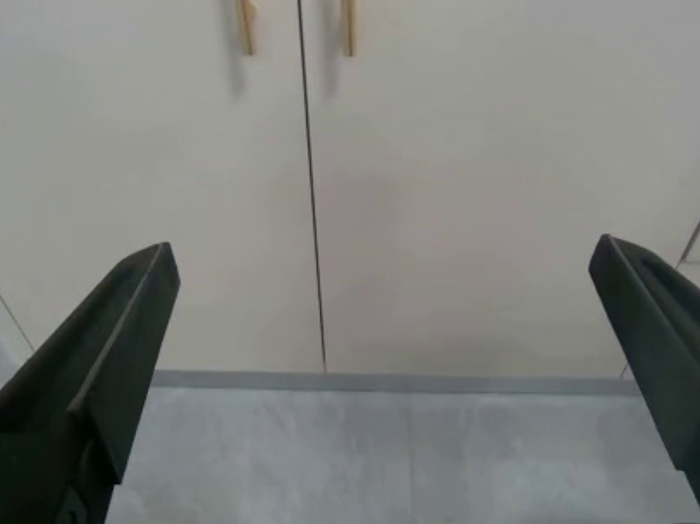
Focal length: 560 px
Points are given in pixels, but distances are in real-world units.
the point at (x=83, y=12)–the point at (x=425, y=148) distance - 296 mm.
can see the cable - No.
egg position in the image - Not in this picture.
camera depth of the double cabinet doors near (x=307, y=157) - 517 mm.
